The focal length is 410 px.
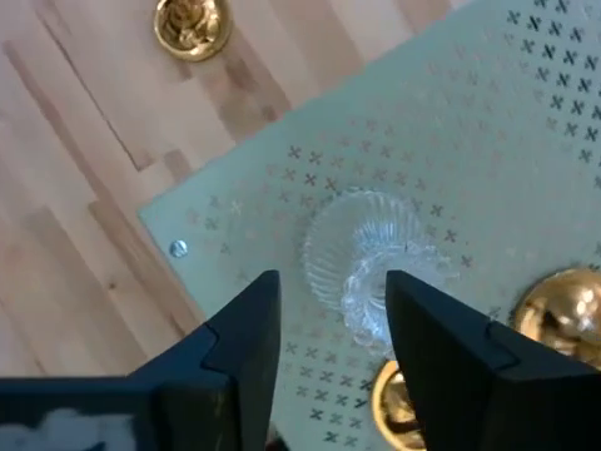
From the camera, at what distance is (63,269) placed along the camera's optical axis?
1.234 ft

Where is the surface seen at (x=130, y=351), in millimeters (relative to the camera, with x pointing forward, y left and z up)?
(385, 160, -118)

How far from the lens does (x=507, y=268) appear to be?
218mm

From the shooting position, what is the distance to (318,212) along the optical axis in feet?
0.705

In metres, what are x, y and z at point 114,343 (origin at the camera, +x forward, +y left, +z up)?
(0.384, 0.175, -0.111)

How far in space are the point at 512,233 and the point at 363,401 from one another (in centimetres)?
12.2

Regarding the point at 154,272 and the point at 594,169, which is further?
the point at 154,272

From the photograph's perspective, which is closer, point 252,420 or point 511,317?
point 252,420

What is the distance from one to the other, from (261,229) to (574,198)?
0.166 metres

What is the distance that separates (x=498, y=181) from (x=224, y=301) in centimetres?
15.8

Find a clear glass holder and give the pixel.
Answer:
(371, 266)

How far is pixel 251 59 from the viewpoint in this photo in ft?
1.155

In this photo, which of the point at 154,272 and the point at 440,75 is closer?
the point at 440,75

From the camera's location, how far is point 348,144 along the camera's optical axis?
210 millimetres

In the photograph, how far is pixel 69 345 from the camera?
38.4 centimetres

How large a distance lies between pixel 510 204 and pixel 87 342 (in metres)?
0.375

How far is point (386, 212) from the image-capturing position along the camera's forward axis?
0.704ft

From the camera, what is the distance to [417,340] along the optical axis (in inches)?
3.39
